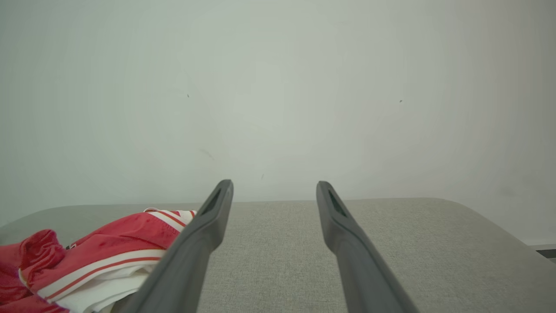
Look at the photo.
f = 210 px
Depth to the spot at pixel 396,214, please. Answer: About 39.2 cm.
Give me the depth of the spot at pixel 468,78. Answer: About 50.1 cm.
So how far is the spot at pixel 452,271 from the spot at pixel 418,298? Answer: About 7.5 cm.
The spot at pixel 477,91 is how far from the camera? Answer: About 50.7 cm.
Please tell me whether the spot at pixel 452,271 or the spot at pixel 402,88 is farther from the camera. Answer: The spot at pixel 402,88.
How much extra depth does the spot at pixel 278,132 have over the spot at pixel 418,298? Answer: About 35.5 cm.
